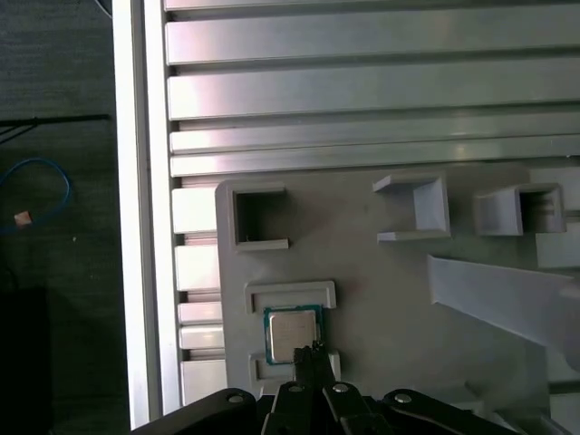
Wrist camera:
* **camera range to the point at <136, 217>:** 24.9 centimeters
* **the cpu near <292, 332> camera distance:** 22.7 centimeters
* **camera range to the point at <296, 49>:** 25.4 centimeters
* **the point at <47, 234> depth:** 108.8 centimeters
